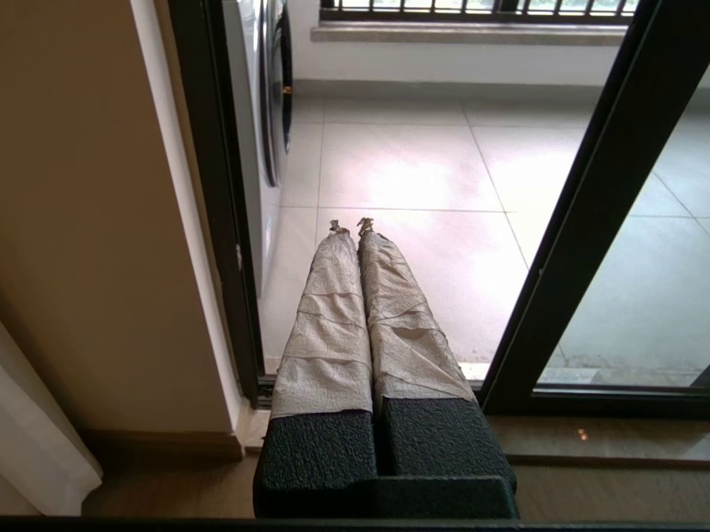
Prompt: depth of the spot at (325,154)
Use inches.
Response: 71.2

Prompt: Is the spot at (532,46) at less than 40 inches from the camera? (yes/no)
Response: No

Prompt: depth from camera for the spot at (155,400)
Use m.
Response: 0.829

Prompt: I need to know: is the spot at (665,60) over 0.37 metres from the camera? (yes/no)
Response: Yes

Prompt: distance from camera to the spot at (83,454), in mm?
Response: 810

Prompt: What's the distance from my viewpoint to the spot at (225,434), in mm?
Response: 894

